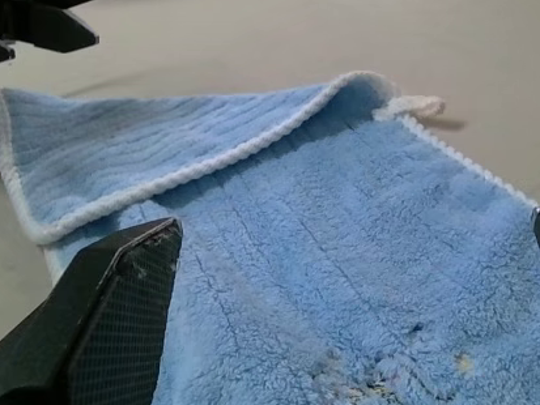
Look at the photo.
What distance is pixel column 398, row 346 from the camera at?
About 0.163 metres.
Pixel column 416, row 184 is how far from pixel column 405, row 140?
About 0.039 metres.
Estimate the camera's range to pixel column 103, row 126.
About 0.325 metres.
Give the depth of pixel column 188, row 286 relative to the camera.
About 0.205 metres.
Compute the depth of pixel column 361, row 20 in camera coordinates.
About 0.420 metres.
